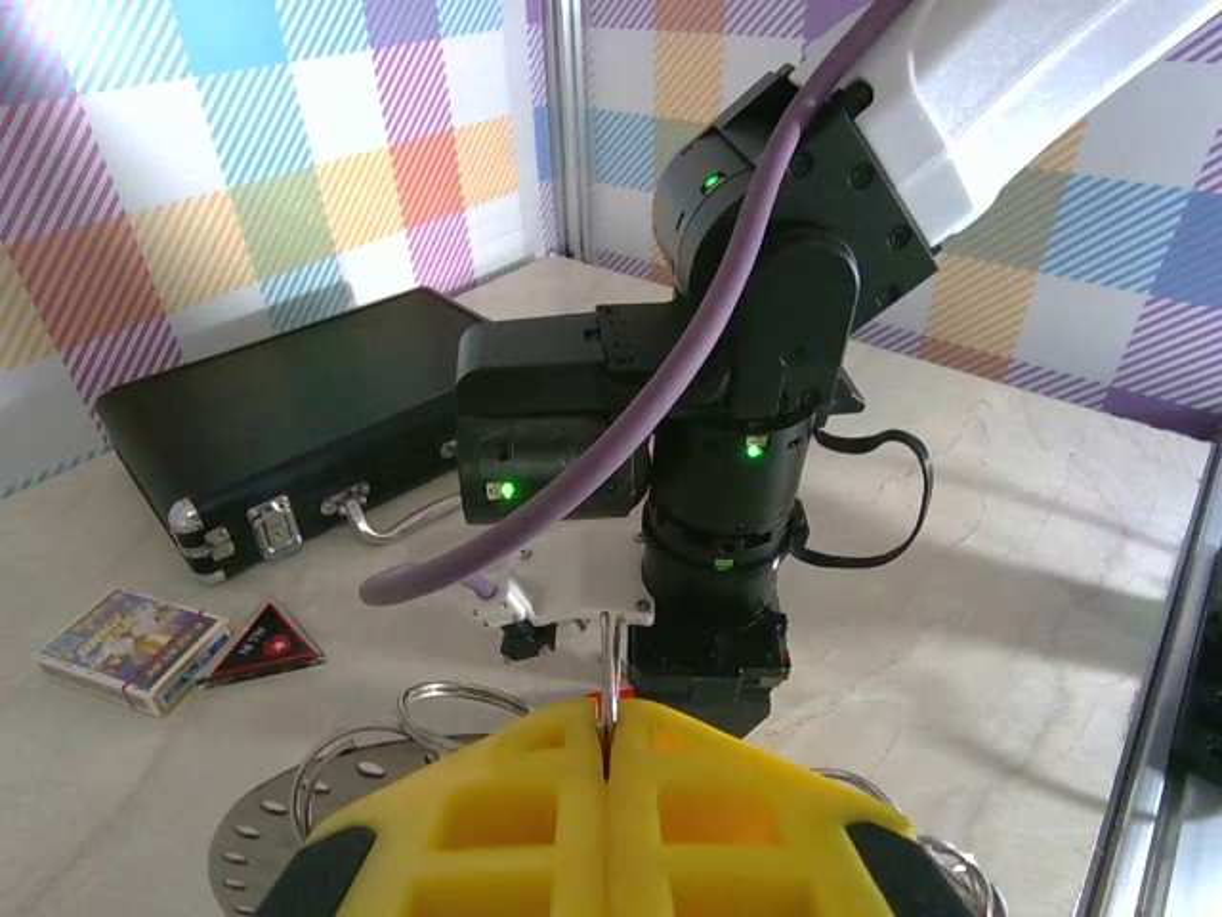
If every pixel's y were replaced by height minus y, which side would the small printed card seen at (132, 648) land on, right or left?
left
To look directly at the black case seen at (289, 409), should a person sharing the camera's viewpoint turn left or right?
left
